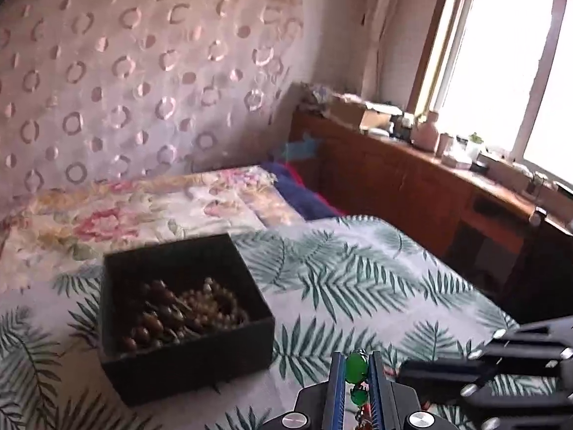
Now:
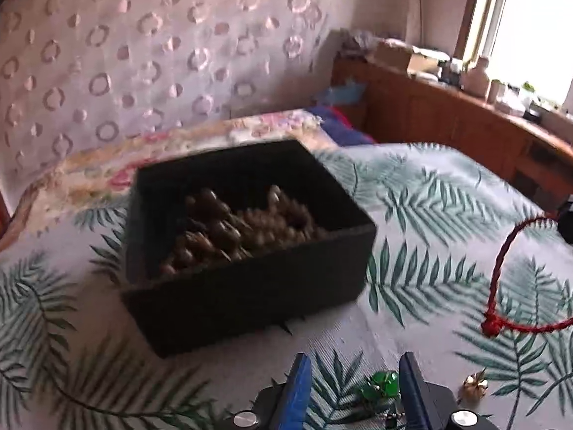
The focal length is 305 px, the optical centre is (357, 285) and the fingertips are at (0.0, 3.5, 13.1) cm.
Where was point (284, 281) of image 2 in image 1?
[211, 357]
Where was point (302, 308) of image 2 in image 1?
[227, 374]
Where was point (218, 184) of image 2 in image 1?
[167, 271]
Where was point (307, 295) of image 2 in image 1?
[231, 364]
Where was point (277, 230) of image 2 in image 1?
[210, 314]
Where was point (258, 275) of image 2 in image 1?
[194, 351]
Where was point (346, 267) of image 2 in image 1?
[256, 346]
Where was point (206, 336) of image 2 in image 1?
[159, 393]
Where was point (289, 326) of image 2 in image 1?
[218, 387]
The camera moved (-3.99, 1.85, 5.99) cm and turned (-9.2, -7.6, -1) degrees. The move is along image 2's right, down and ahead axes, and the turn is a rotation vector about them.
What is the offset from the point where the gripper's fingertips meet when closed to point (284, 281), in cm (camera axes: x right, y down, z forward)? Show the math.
Same point in image 1: (211, 357)
Lens distortion: too large to triangulate
Estimated depth ≈ 14.5 cm
Right of the camera = (x − centre x) × depth / focal length = (284 − 357) × 14.5 / 305 = -3.5 cm
Down from the camera = (y − centre y) × depth / focal length = (281 − 285) × 14.5 / 305 = -0.2 cm
From the fingertips = (right, down, depth) − fingertips = (-3.5, -0.2, 14.5) − (0.0, 3.5, 13.1) = (-3.5, -3.7, 1.4) cm
Would closing now pinch that exact spot? no
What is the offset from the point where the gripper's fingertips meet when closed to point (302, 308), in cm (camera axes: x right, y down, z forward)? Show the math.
Same point in image 1: (227, 374)
Lens distortion: too large to triangulate
Estimated depth ≈ 16.9 cm
Right of the camera = (x − centre x) × depth / focal length = (302 − 357) × 16.9 / 305 = -3.0 cm
Down from the camera = (y − centre y) × depth / focal length = (308 − 285) × 16.9 / 305 = 1.3 cm
From the fingertips = (right, down, depth) − fingertips = (-3.0, 1.3, 16.9) − (0.0, 3.5, 13.1) = (-3.0, -2.2, 3.8) cm
Would closing now pinch that exact spot? no
